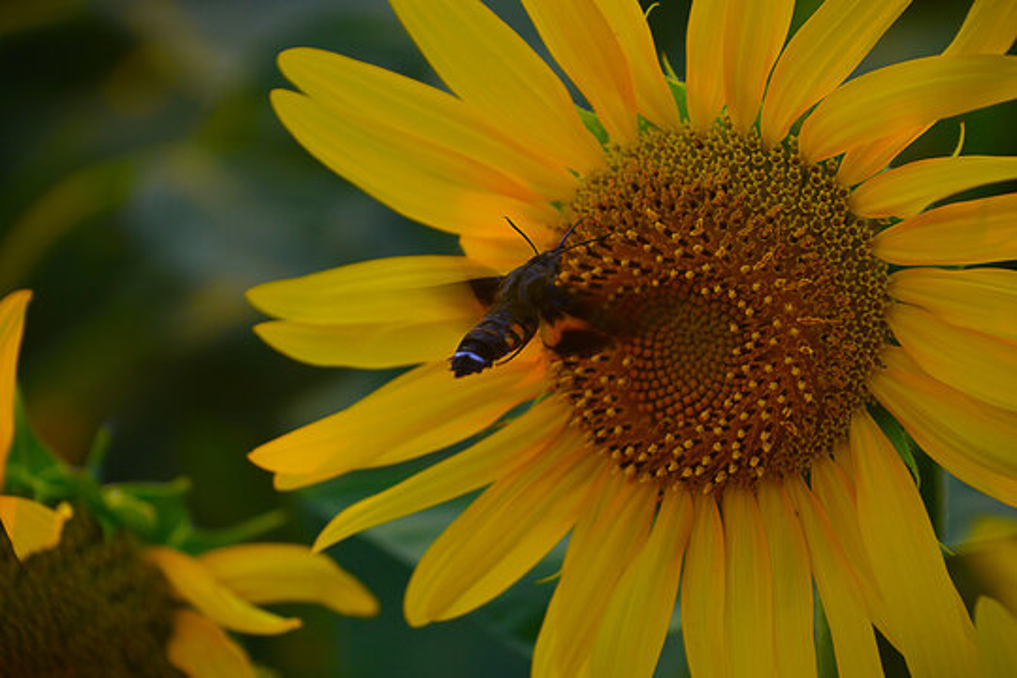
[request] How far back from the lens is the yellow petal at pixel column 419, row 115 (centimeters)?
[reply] 36.6
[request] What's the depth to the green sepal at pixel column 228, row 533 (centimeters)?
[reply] 41.1
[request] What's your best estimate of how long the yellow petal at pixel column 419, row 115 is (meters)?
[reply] 0.062
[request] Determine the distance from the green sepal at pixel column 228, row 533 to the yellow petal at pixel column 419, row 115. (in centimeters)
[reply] 10.6
